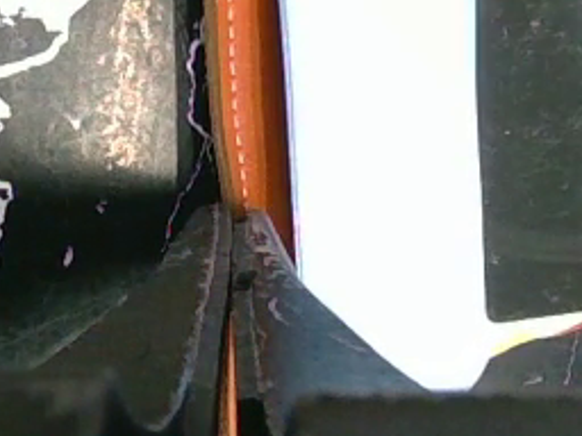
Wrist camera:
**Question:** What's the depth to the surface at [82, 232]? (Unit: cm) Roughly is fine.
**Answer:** 14

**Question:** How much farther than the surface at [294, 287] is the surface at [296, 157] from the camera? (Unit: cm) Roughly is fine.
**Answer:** 5

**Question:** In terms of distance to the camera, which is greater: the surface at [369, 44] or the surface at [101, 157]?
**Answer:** surface at [369, 44]

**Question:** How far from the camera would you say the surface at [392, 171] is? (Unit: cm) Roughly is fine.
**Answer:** 17

